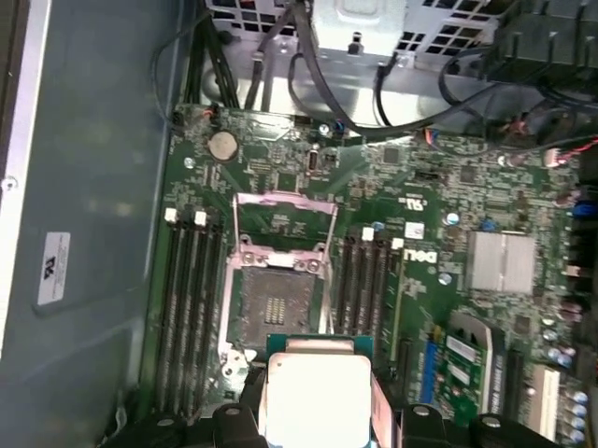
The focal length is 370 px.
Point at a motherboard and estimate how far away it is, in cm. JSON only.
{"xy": [302, 228], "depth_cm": 27.1}
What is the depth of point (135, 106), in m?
0.215
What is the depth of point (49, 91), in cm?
14.0
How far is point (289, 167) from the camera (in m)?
0.272
